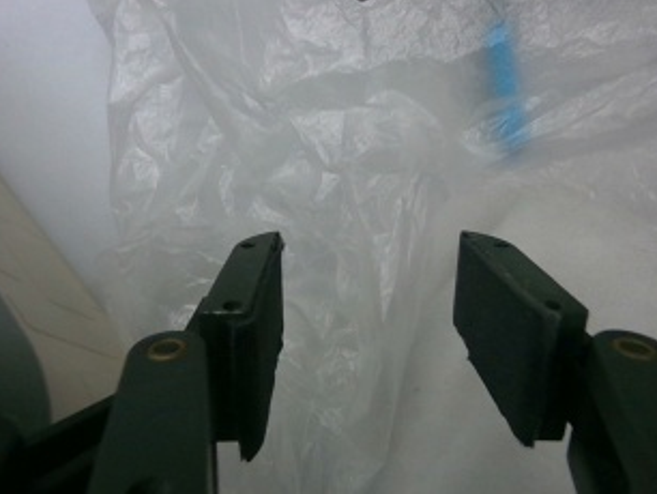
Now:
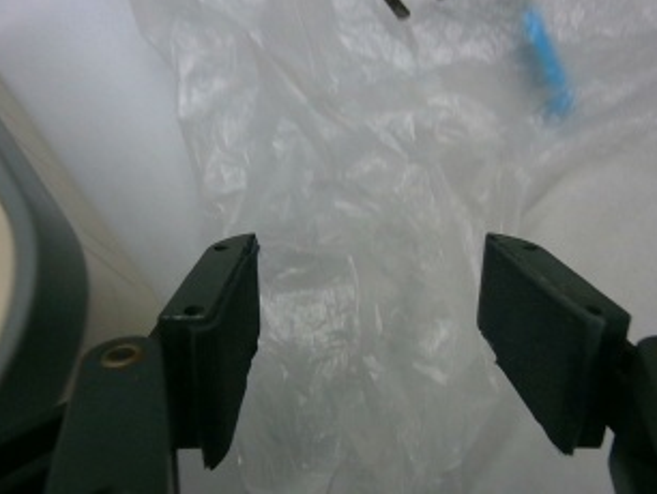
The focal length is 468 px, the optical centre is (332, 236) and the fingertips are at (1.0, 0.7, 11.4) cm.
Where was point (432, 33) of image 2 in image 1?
[391, 20]
